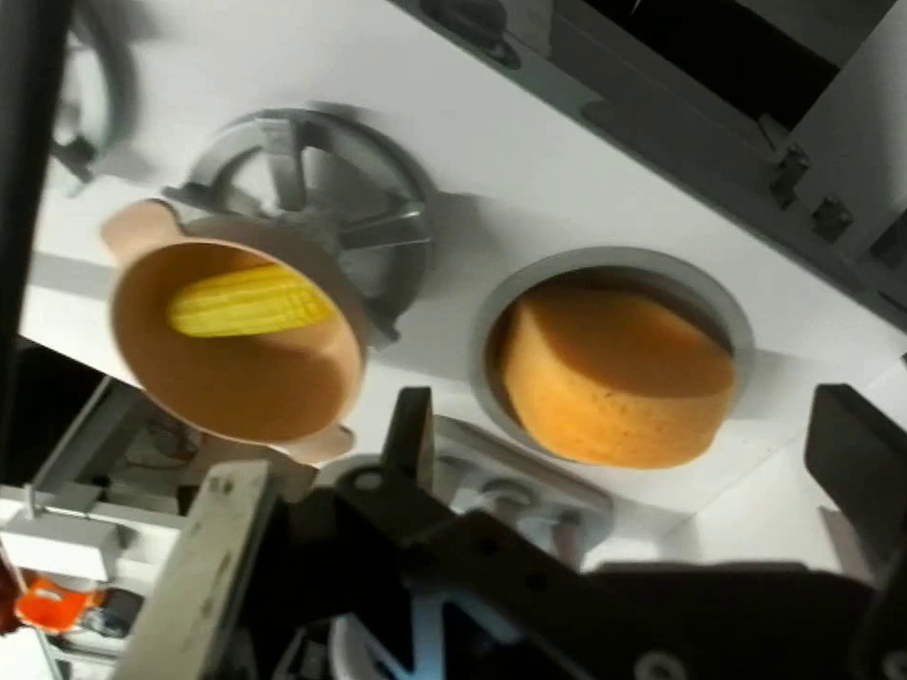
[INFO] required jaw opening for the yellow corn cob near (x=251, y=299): 3.2 cm
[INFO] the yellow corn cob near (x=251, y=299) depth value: 32.1 cm
